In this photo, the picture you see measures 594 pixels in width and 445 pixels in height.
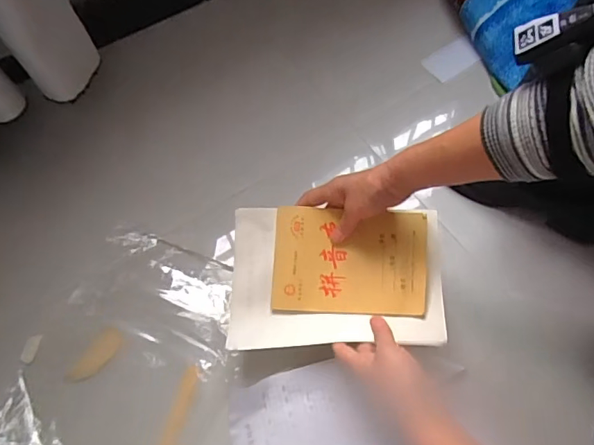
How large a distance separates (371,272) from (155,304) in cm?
29.1

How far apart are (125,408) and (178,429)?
69 mm

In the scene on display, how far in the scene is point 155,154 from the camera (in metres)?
0.800

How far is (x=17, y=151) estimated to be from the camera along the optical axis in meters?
0.734

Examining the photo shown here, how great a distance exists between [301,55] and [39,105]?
422 millimetres

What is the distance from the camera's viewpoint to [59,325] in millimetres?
660

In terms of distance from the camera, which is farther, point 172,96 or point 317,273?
point 172,96

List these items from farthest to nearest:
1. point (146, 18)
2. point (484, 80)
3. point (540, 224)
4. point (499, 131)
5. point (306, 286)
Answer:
1. point (146, 18)
2. point (484, 80)
3. point (540, 224)
4. point (306, 286)
5. point (499, 131)

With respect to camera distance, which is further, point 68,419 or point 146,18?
point 146,18

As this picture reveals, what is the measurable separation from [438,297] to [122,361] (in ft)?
1.315

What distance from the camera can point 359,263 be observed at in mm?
578

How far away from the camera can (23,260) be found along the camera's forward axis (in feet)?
2.377

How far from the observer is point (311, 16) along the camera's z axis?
928 millimetres

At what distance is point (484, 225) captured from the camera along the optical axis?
679mm

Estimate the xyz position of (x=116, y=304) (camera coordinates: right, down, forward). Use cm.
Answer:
(-23.5, 11.1, 65.8)

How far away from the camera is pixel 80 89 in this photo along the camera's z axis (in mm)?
757

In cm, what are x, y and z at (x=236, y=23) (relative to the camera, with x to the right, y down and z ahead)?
(-10.3, -35.1, 90.5)

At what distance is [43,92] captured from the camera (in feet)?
2.420

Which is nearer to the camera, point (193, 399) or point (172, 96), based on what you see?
point (193, 399)

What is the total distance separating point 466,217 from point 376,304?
0.225 m

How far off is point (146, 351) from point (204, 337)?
2.85 inches

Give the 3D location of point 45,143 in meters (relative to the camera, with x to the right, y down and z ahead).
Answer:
(-0.358, -0.110, 0.751)

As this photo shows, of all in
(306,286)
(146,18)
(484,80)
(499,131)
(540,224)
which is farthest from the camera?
(146,18)
